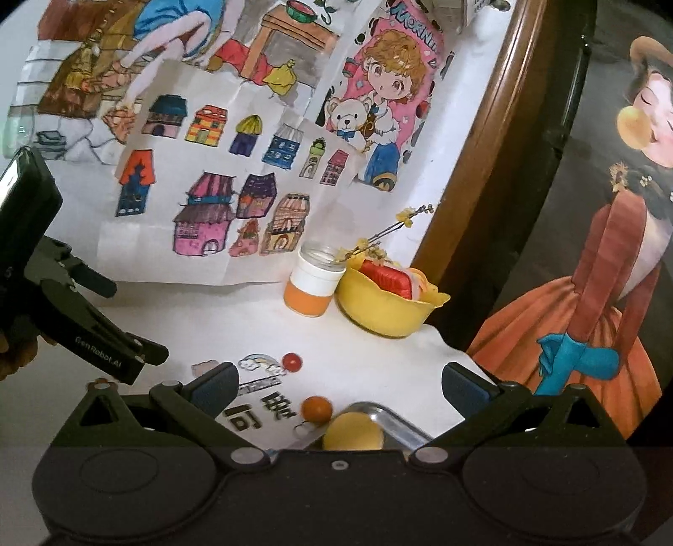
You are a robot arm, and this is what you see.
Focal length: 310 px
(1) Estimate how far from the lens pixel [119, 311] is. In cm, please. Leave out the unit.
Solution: 32
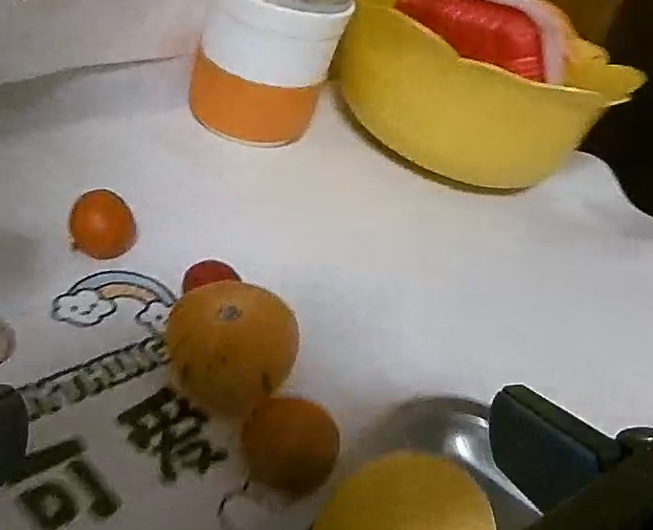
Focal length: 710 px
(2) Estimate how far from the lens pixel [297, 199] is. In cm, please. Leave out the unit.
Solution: 39
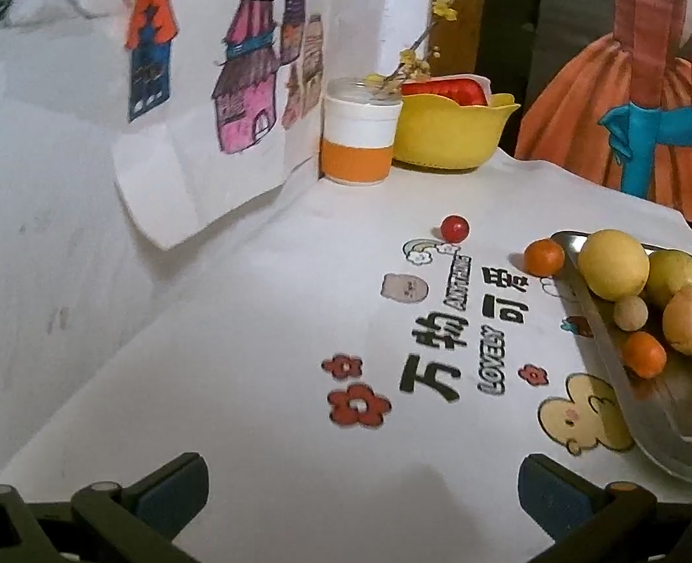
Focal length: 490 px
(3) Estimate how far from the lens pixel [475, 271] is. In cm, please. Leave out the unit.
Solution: 36
